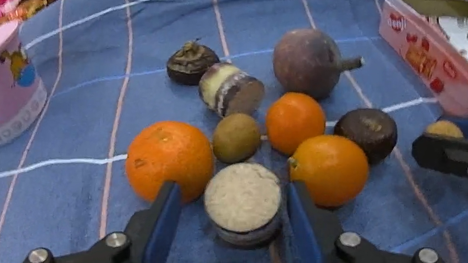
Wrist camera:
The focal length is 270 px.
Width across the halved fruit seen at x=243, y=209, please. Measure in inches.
1.3 inches
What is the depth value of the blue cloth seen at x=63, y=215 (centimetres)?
13.7 centimetres
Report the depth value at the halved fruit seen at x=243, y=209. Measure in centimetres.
10.9 centimetres
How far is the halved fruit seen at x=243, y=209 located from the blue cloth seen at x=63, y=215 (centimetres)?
11.4 centimetres
